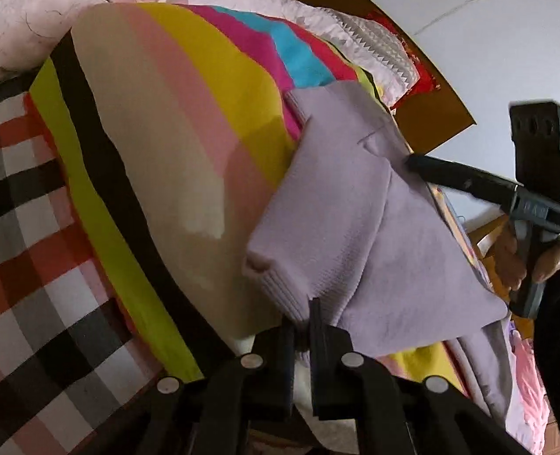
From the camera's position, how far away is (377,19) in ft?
3.527

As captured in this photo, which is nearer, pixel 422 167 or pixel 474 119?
pixel 422 167

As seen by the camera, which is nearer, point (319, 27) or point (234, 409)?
point (234, 409)

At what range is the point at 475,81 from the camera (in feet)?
3.476

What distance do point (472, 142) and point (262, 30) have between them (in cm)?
155.8

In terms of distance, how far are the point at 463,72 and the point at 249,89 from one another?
160.3 cm

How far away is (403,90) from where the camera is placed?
97.1 centimetres

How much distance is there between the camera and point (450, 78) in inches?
44.55

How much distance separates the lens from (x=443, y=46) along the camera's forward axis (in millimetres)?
1061

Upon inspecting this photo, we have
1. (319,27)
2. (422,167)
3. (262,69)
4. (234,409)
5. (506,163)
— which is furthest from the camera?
(506,163)

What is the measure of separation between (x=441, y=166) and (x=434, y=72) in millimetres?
1430

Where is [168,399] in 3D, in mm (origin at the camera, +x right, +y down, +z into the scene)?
(-30, 44, 56)

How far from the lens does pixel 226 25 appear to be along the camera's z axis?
16.3 cm

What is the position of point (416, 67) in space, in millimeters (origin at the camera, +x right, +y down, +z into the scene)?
(677, -840, 1086)

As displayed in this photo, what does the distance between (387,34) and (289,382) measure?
1438 mm

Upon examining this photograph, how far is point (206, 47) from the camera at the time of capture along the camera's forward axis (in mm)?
128

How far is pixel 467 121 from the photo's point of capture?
1172mm

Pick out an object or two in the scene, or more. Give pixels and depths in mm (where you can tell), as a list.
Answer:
- brown headboard (428, 98): 1224 mm
- pink floral quilt (42, 11)
- bright striped cover (182, 128)
- lilac pants (349, 216)
